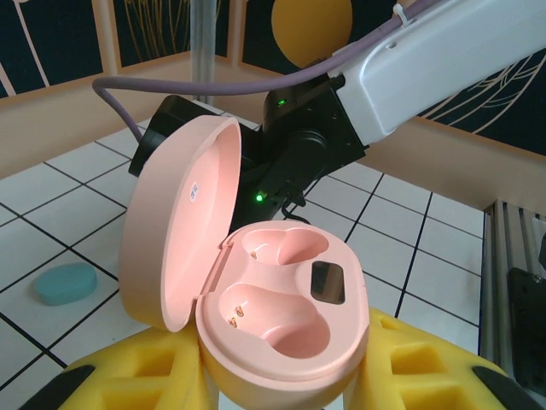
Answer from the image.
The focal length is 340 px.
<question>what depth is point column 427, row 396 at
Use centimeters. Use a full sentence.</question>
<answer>The distance between the camera and point column 427, row 396 comes out to 6.0 centimeters.</answer>
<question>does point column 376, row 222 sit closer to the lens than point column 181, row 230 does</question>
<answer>no</answer>
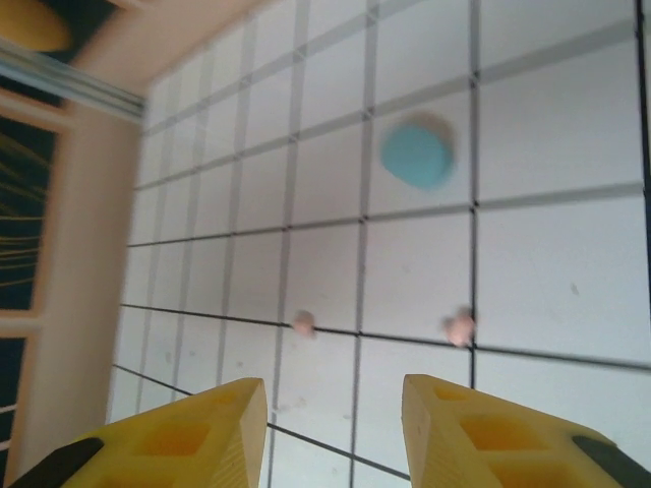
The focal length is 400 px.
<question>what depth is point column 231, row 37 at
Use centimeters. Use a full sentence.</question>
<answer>The distance between the camera and point column 231, row 37 comes out to 55.7 centimeters.</answer>
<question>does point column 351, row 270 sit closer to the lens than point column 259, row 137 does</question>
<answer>yes</answer>
